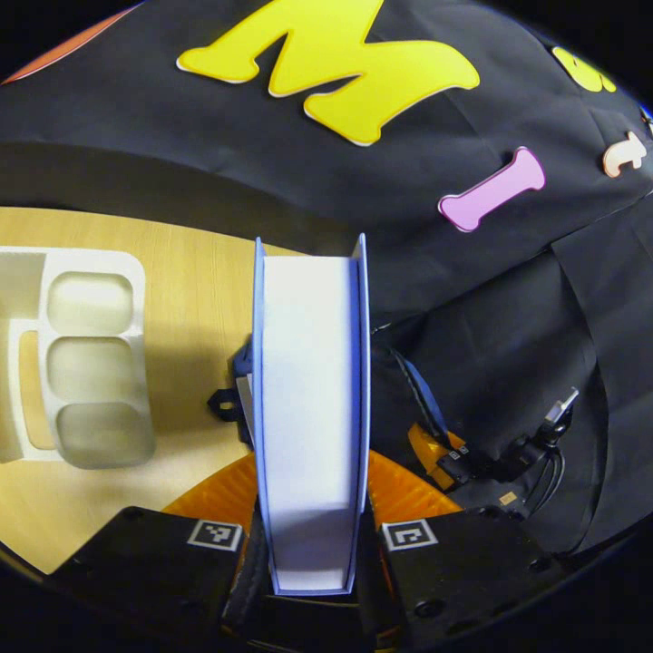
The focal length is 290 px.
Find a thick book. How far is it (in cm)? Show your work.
Position in the image: (311, 408)
Endpoints: (250, 417), (369, 415)
Size in the image = sqrt((369 - 250)^2 + (417 - 415)^2) = 119 px
Real size ≈ 4.3 cm
Distance from the camera = focal length * real size / size in the image = 290 * 4.3 / 119 = 10.5 cm
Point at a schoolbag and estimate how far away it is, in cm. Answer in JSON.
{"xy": [233, 390], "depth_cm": 45.6}
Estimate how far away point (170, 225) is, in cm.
47.6
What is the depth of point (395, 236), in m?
0.606
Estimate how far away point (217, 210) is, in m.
0.471
